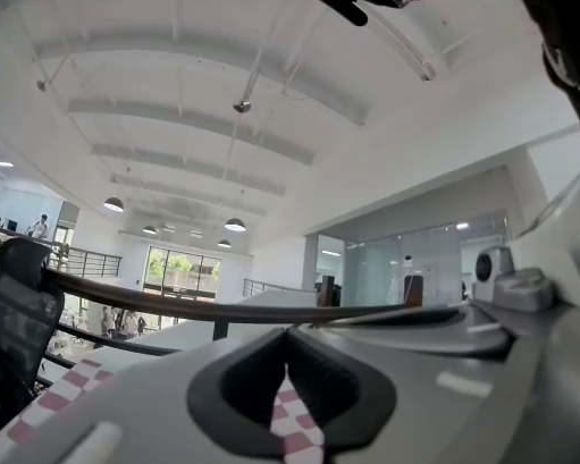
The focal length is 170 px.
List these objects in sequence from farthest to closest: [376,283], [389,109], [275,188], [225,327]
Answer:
1. [275,188]
2. [376,283]
3. [389,109]
4. [225,327]

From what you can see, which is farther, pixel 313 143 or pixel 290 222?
pixel 290 222

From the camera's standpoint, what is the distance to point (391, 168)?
5.929 feet

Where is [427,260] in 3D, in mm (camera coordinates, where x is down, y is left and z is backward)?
(526, -2759, -2924)

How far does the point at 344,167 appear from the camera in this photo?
8.596 ft

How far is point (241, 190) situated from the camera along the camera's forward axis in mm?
4533

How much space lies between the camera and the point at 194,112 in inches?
98.38

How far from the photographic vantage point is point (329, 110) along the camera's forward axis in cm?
215.2

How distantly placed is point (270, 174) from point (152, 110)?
2.83 meters

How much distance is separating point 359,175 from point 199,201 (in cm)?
434.5

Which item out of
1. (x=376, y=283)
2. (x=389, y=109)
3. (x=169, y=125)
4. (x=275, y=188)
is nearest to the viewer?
(x=389, y=109)

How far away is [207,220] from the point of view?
539.1 centimetres

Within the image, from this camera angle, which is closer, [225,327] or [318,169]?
[225,327]

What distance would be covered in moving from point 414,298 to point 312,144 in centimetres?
302.8

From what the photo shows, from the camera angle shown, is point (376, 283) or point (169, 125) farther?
point (376, 283)

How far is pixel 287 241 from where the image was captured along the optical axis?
4381 millimetres

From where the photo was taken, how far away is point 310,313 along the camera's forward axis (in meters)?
0.79

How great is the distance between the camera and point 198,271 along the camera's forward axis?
512.4 cm

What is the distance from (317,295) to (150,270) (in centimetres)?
553.4

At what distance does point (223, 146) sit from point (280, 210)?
227.8 centimetres

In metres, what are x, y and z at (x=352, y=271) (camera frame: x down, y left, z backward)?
(1.040, -1.664, -4.355)

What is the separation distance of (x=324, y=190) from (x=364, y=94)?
1.65 metres

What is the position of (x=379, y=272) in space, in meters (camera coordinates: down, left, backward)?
(0.956, -2.158, -3.810)
